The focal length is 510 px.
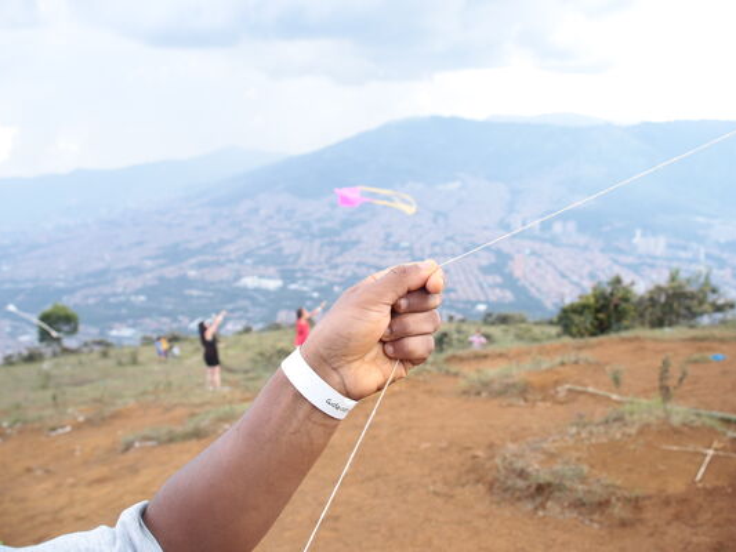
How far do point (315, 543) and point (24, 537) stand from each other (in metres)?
3.32

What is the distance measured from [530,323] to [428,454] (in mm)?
16942

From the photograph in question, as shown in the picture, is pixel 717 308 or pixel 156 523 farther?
pixel 717 308

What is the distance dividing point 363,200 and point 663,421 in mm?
4285

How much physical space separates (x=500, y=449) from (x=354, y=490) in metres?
1.69

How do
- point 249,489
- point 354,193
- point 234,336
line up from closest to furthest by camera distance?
point 249,489 → point 354,193 → point 234,336

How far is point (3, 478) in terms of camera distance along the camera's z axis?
728 cm

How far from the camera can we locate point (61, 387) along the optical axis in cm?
1578

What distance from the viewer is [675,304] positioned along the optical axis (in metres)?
16.7

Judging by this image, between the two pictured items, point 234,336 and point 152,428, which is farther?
point 234,336

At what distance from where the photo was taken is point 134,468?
268 inches

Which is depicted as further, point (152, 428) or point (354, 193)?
point (152, 428)

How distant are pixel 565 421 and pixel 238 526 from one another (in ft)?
19.0

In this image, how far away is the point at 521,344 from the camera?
1280cm

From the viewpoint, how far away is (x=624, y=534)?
3839 mm

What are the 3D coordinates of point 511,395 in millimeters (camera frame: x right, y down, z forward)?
(2180, 1815, 7813)

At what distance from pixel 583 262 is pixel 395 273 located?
3076 cm

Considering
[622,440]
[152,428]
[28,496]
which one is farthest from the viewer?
[152,428]

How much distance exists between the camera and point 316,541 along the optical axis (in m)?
4.36

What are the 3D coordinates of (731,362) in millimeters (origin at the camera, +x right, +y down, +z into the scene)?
(5774, 1374, 8244)

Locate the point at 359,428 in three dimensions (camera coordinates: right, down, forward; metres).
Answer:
(-0.12, 2.21, 7.40)

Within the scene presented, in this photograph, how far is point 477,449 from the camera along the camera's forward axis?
19.2 feet

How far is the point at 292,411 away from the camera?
4.95ft
